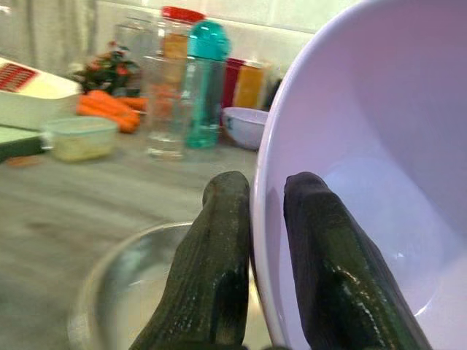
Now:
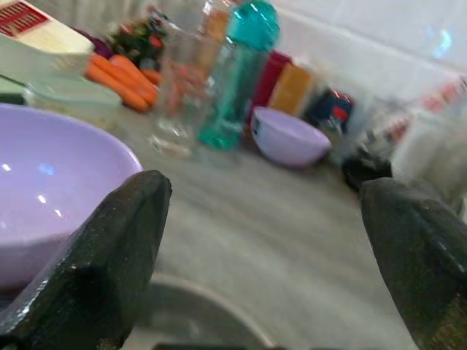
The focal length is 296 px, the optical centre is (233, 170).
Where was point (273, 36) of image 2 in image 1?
[226, 48]
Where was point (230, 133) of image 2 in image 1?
[208, 133]
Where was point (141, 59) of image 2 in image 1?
[112, 89]
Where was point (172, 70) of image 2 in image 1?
[151, 91]
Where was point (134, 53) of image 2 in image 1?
[106, 85]
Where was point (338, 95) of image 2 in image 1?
hidden
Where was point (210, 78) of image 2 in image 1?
[185, 91]
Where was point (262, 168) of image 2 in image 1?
[241, 155]
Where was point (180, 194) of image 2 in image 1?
[185, 184]
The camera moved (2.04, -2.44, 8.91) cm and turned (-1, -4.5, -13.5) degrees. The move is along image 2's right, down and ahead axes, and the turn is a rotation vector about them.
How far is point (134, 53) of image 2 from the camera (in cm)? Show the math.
Match in image 1: (106, 85)
Lens distortion: small
Without the rotation = (106, 85) rotated by (1, 4.5, 13.5) degrees = (155, 58)
Parallax in x = 155 - 134 = 21 px
Pixels from centre = 155 - 233 = -78 px
Depth = (focal length * move right - pixels from centre * move ahead) / parallax = (296 * 2.04 - (-78) * 8.91) / 21 = (603.84 - (-694.98)) / 21 = 1298.82 / 21 = 61.8 cm
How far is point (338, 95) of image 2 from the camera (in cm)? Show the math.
Match in image 1: hidden, so can't triangulate
Depth ≈ 55.9 cm
